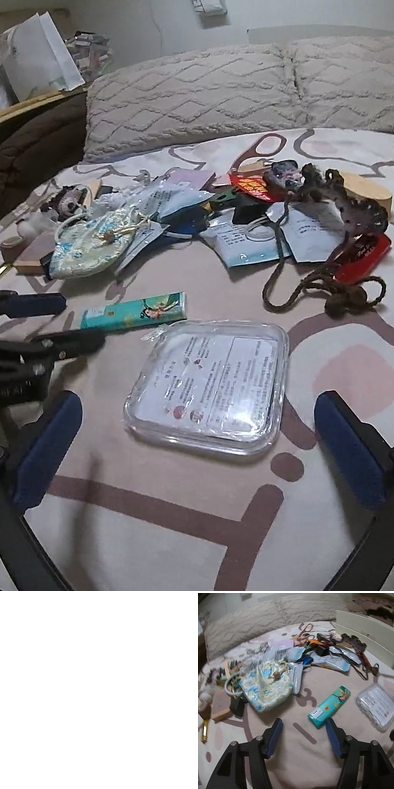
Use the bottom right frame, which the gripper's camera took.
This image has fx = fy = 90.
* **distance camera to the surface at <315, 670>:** 7.1in
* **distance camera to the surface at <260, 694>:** 4.9in
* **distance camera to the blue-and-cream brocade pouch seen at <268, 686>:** 5.5in
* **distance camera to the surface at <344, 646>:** 8.7in
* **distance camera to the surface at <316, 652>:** 8.3in
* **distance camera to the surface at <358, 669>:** 6.4in
